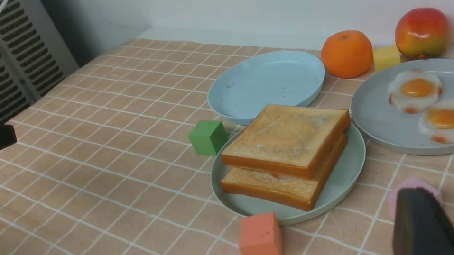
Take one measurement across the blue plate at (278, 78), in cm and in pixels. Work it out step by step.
Real size ≈ 18.6 cm
Edges: (209, 104), (324, 67)
Size in the image = √((324 − 209)² + (104 − 67)²) = 121 px
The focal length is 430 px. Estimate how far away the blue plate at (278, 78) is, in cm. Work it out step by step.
Depth = focal length × real size ÷ size in the image = 430 × 18.6 ÷ 121 = 66.1 cm
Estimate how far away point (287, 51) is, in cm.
71.9
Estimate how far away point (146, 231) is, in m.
0.49
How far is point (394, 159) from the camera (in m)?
0.49
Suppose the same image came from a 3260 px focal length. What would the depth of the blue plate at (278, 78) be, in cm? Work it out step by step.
Depth = focal length × real size ÷ size in the image = 3260 × 18.6 ÷ 121 = 501.1 cm
